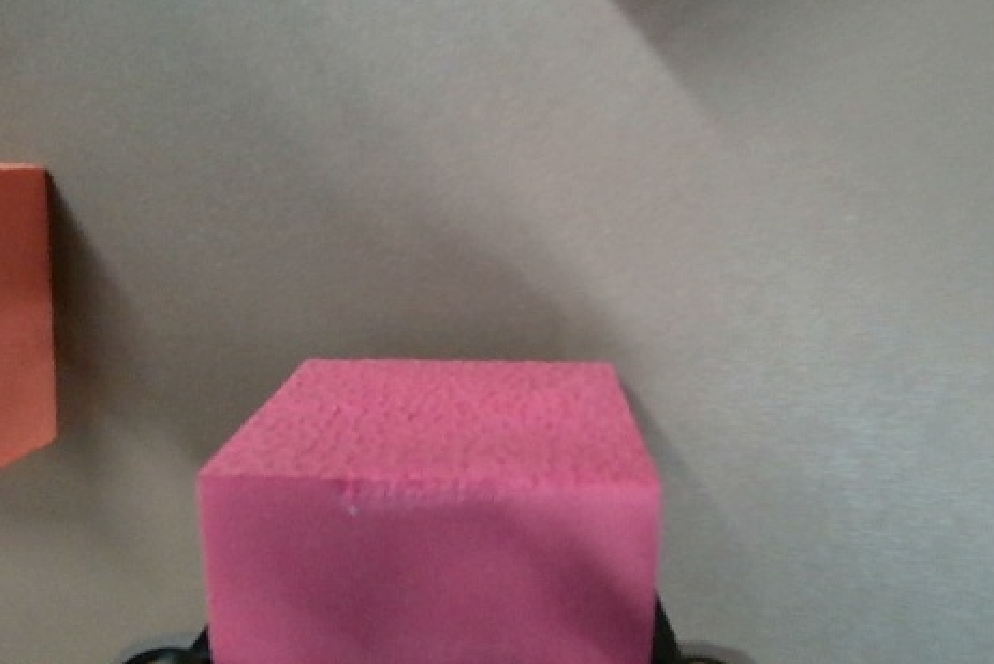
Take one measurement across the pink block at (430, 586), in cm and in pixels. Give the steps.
Real size ≈ 5.9 cm
Endpoints: (209, 586), (653, 586)
Apparent size = 653 - 209 = 444 px
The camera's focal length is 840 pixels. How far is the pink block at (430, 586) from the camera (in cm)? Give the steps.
Depth = focal length × real size / apparent size = 840 × 5.9 / 444 = 11.2 cm
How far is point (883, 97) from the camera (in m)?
0.167
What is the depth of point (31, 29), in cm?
17.5
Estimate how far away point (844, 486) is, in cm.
18.0
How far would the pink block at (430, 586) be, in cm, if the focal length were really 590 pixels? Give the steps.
Depth = focal length × real size / apparent size = 590 × 5.9 / 444 = 7.8 cm
